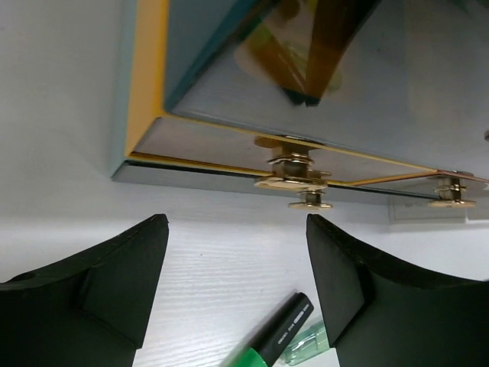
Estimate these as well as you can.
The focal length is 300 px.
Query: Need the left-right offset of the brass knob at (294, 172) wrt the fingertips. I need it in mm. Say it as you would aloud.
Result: right: thirty millimetres
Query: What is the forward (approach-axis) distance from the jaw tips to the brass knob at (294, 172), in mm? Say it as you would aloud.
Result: nineteen millimetres
